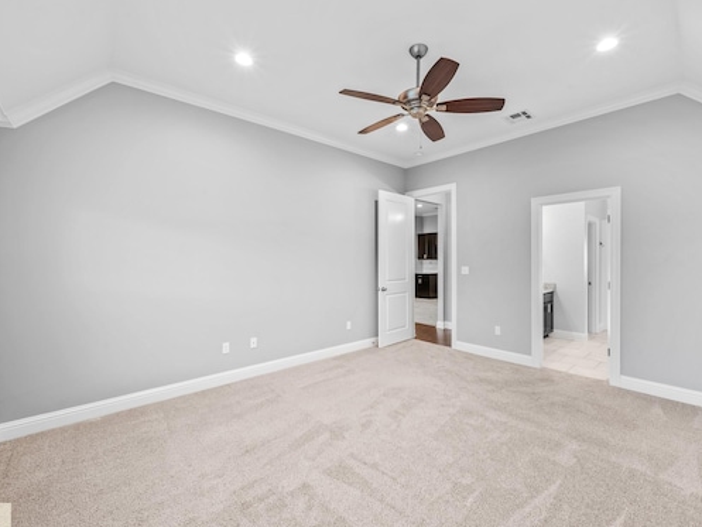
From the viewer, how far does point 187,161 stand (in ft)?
11.0

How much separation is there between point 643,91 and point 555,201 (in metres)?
1.22

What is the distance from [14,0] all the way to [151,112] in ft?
4.61

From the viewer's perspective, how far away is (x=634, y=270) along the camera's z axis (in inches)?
120

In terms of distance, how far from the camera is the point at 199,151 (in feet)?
11.3

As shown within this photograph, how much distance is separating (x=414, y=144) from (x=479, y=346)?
9.34 feet

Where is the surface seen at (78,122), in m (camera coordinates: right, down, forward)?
(-2.13, -1.12, 2.86)

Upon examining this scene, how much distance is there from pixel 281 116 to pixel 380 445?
3343 mm

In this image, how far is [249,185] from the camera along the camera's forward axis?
12.3 feet

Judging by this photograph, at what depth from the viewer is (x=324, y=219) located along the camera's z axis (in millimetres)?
4379

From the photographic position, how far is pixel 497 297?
420 centimetres

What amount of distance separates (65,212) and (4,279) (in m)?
0.59

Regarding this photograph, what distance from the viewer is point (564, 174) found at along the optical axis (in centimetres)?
356

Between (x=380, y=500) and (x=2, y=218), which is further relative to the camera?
(x=2, y=218)

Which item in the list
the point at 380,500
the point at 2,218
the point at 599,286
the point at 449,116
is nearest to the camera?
the point at 380,500

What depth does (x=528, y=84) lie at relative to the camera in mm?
2882

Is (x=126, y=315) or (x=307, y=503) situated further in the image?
(x=126, y=315)

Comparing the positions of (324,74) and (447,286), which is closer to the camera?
(324,74)

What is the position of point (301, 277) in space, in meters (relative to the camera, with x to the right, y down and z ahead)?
(-0.57, 0.16, 4.18)

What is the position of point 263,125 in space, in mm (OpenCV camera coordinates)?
(-941, -1541, 3833)

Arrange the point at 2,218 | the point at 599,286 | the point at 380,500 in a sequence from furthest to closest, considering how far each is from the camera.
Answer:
the point at 599,286 → the point at 2,218 → the point at 380,500

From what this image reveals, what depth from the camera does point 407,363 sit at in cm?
408

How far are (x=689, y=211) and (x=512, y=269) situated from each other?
5.66ft
